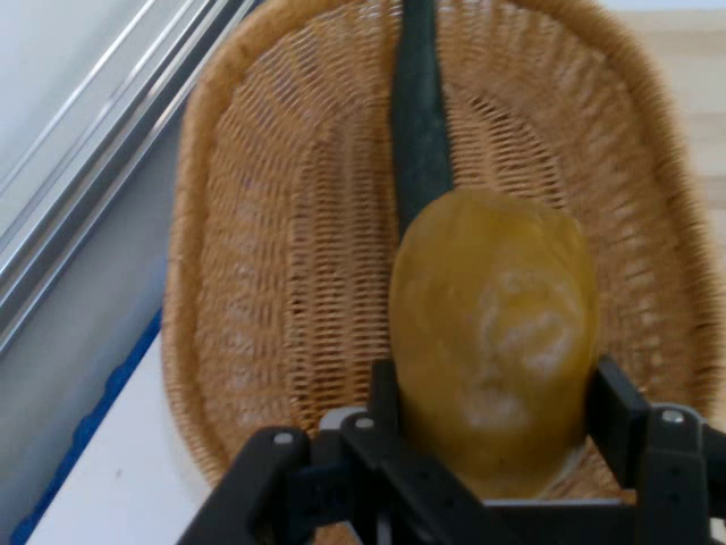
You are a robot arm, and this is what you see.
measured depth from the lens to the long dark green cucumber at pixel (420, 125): 387 millimetres
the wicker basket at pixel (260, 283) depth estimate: 402 millimetres
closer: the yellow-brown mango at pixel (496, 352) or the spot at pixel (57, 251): The yellow-brown mango at pixel (496, 352)
